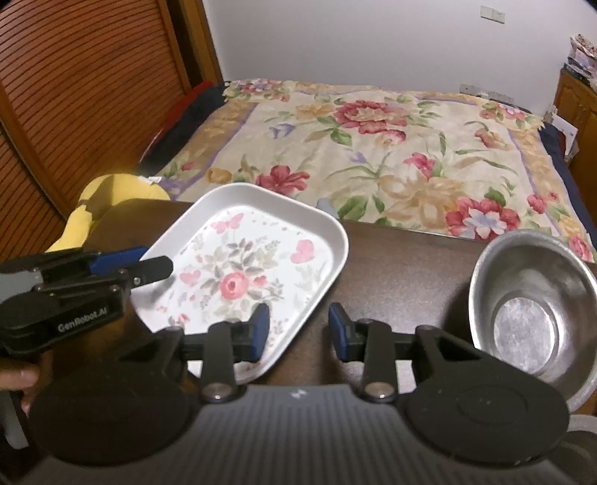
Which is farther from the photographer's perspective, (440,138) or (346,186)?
(440,138)

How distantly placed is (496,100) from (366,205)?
1693mm

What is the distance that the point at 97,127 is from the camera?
1.988 feet

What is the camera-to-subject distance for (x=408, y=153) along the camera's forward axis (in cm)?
69.1

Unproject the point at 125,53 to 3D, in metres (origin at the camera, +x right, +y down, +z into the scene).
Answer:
(-0.565, -0.623, 0.592)

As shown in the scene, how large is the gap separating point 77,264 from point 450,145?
2.922ft

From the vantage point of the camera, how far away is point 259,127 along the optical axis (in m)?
0.848

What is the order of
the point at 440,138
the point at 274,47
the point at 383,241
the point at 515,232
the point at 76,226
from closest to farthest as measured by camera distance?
the point at 515,232 < the point at 383,241 < the point at 76,226 < the point at 440,138 < the point at 274,47

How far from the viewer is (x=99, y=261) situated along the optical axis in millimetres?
169

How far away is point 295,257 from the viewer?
0.599ft

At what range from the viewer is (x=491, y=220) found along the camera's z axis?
20.47 inches

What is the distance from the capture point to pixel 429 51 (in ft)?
4.197

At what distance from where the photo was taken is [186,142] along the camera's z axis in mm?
816

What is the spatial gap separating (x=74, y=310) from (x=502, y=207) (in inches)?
29.90

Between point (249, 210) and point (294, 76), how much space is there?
1.897m

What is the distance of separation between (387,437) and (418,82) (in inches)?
78.10

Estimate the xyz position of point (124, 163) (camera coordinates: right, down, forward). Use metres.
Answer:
(-0.583, -0.269, 0.750)

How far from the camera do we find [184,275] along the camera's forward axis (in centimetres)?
19.3

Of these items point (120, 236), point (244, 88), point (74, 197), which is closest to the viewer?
point (120, 236)

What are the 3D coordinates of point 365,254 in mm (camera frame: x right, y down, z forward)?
(49, 7, 201)

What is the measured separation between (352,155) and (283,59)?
1.415 meters

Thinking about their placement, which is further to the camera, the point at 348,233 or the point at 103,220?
the point at 103,220

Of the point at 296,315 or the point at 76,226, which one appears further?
the point at 76,226
